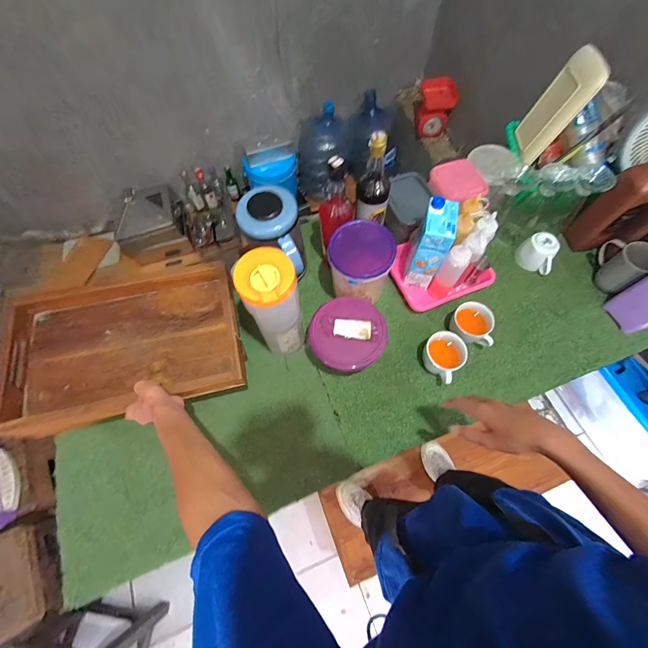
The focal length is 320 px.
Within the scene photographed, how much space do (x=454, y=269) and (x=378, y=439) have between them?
0.38m

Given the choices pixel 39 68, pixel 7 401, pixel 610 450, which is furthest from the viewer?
pixel 610 450

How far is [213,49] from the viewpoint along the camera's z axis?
1.27m

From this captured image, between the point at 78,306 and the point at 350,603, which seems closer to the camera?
the point at 78,306

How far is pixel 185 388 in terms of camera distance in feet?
1.72

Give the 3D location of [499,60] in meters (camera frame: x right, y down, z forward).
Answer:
(0.649, -0.971, 1.180)

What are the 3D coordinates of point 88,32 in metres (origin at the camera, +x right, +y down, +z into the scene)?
(-0.845, -1.045, 1.145)

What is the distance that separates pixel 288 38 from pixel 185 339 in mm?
1396

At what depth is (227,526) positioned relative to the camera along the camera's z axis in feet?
0.97

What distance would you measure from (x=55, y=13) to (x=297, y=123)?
3.117 ft

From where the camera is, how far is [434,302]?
0.76 m

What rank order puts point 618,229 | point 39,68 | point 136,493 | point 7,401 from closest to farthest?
point 7,401 < point 136,493 < point 618,229 < point 39,68

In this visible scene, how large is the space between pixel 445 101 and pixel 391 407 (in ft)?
4.80

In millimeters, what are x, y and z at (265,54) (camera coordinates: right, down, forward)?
(-248, -1134, 1343)

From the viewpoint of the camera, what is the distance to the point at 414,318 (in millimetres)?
748

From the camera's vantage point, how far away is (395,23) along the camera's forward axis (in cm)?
139.8

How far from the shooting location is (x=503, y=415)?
0.43 m

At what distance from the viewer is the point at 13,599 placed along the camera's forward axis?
98.7 centimetres

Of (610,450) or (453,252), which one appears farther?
(610,450)

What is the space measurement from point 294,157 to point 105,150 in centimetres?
92.2

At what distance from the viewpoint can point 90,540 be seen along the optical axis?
1.896ft

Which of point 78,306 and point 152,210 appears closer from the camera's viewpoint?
point 78,306

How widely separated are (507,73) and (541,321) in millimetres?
1022
